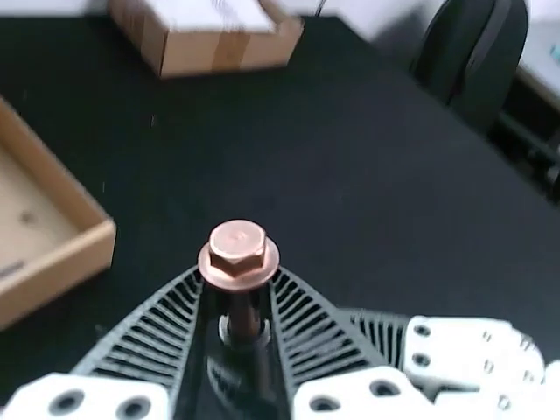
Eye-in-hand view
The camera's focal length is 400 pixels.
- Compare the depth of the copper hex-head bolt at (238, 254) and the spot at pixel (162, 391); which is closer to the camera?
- Going with the spot at pixel (162, 391).
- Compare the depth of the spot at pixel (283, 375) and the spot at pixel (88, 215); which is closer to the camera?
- Going with the spot at pixel (283, 375).
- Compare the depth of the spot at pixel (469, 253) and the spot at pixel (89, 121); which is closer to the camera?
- Going with the spot at pixel (89, 121).
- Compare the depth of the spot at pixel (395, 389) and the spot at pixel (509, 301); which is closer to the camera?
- Going with the spot at pixel (395, 389).
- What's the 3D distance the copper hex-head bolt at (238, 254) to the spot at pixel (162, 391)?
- I'd say 40 mm.
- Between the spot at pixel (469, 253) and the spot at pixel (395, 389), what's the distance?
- I get 381 mm.
